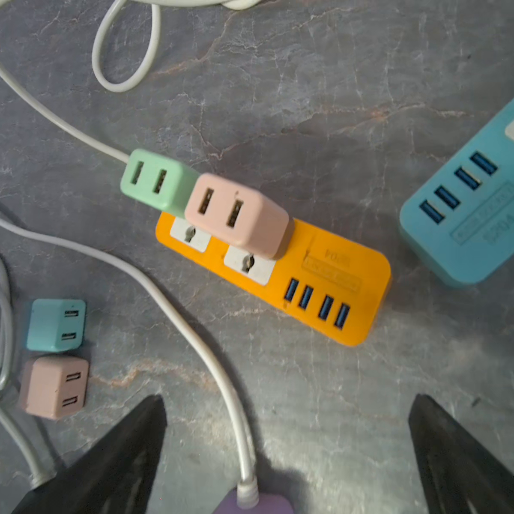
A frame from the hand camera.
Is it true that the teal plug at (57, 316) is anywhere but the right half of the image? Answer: yes
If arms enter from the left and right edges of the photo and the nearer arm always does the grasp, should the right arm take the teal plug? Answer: no
